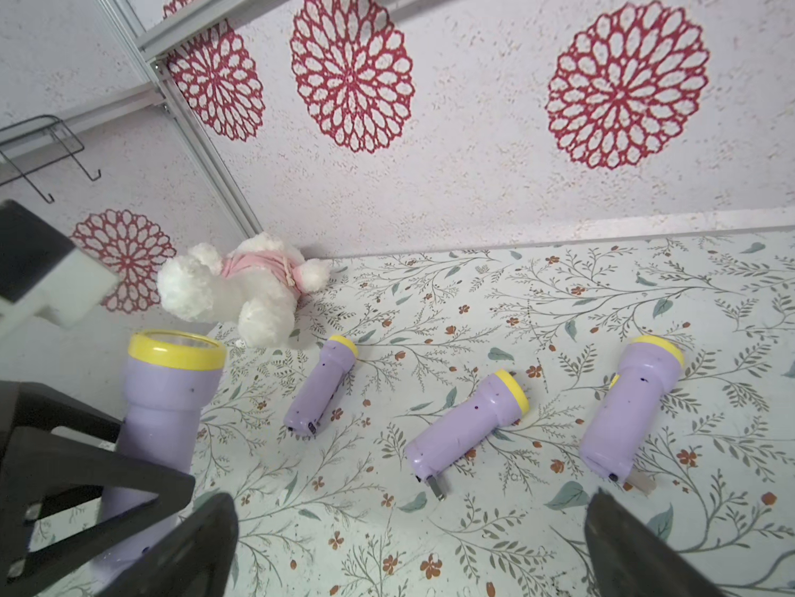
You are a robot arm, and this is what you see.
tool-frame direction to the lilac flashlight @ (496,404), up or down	down
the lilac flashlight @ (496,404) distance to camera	33 cm
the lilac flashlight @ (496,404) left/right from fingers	8 cm right
